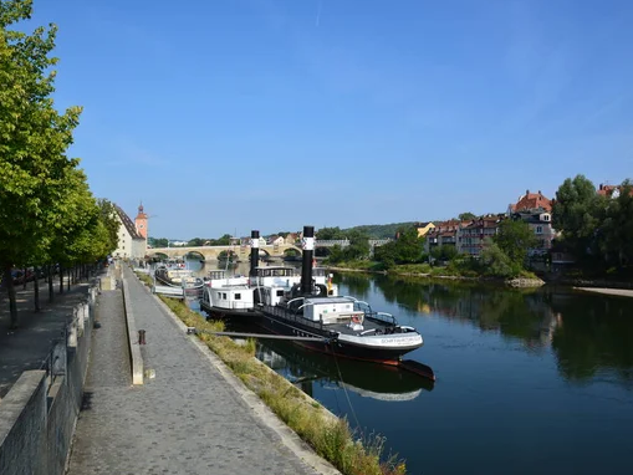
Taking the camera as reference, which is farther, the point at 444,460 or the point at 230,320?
the point at 230,320

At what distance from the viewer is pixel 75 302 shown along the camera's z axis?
3204 centimetres

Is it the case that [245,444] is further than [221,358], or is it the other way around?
[221,358]

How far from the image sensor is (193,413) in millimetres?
12107

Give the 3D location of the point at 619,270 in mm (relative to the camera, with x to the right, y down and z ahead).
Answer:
(39278, 4274, 72248)

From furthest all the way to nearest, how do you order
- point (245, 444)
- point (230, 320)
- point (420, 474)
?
point (230, 320), point (420, 474), point (245, 444)

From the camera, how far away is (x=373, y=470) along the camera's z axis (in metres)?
9.54

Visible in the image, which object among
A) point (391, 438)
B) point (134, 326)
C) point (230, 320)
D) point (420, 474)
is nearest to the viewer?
point (420, 474)

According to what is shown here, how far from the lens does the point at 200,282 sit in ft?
201

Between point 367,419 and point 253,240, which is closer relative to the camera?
point 367,419

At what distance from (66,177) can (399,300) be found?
4813 centimetres

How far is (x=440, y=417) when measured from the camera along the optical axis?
1948cm

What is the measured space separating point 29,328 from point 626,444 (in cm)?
2153

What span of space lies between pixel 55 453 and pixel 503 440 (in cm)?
1363

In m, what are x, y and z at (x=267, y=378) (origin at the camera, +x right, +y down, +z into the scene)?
(-1.62, 4.71, 18.45)

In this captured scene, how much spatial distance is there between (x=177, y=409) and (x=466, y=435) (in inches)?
382

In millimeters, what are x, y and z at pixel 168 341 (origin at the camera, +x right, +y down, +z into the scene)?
(-5701, 3999, 21258)

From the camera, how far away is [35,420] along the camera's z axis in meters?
6.37

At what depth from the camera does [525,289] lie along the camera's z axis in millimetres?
71781

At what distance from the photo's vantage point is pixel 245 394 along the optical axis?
45.5 feet

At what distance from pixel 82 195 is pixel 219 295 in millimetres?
13871

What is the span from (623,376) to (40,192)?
24.8 m

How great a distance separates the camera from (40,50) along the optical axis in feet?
49.0
